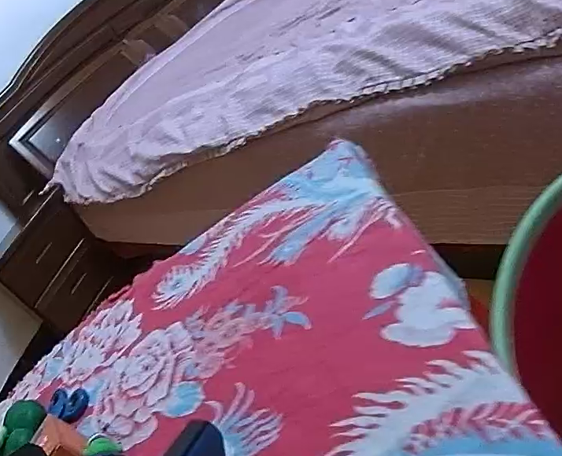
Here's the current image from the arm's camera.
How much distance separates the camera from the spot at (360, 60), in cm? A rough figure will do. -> 79 centimeters.
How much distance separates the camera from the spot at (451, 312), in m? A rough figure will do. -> 0.23 meters.
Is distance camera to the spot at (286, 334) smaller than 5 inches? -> Nope.
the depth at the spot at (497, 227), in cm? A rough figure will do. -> 73 centimeters.
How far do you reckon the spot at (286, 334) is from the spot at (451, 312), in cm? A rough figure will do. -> 11 centimeters.
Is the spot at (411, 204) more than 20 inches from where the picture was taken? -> Yep.
